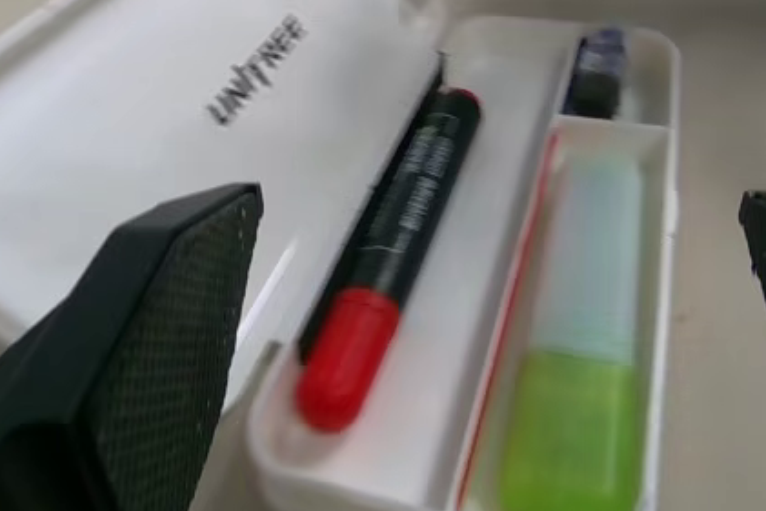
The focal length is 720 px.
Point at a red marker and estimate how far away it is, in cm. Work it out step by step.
Position in the image: (366, 308)
Edge pixels: (361, 247), (418, 271)
Size in the image = sqrt((418 - 361)^2 + (271 - 247)^2) = 62 px
True size ≈ 1.6 cm
Distance = focal length * true size / size in the image = 720 * 1.6 / 62 = 18.6 cm
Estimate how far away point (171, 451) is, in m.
0.070
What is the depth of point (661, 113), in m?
0.243
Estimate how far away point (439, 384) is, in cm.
17.6
